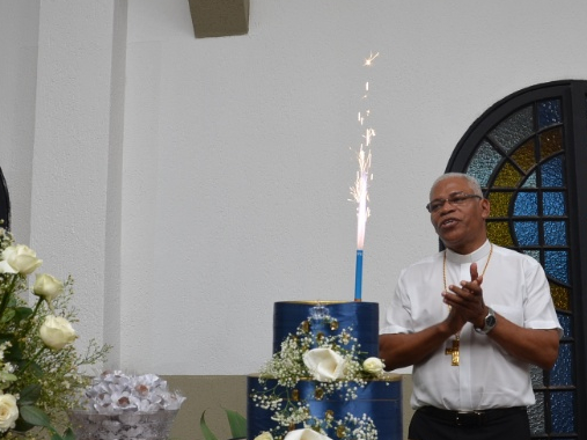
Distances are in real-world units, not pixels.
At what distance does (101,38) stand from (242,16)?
2.66 ft

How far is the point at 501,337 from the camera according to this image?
265 cm

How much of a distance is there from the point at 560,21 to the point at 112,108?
8.62 feet

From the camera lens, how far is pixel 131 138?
4.97 metres

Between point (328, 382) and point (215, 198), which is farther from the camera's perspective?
point (215, 198)

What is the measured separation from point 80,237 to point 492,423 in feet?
8.93

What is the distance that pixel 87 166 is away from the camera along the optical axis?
15.6ft

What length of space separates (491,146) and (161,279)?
6.68 ft

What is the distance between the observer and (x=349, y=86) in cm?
485

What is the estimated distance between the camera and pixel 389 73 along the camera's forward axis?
4.83 m

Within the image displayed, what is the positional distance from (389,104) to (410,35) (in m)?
0.43

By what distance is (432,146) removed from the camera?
4.76m

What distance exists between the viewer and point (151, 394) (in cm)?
191

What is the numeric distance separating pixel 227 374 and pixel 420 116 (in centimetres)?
182

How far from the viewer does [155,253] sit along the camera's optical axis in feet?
15.9

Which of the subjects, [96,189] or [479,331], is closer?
[479,331]

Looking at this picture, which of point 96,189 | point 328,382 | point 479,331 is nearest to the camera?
point 328,382

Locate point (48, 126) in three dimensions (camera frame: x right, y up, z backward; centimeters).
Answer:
(-138, 52, -481)

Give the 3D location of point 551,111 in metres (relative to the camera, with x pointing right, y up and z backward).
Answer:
(1.50, 0.63, -4.81)

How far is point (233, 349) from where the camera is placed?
4711mm

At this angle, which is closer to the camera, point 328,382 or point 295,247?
point 328,382

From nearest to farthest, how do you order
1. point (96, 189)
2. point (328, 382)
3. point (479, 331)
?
point (328, 382)
point (479, 331)
point (96, 189)

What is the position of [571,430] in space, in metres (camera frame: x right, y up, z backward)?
(1.55, -1.17, -4.59)
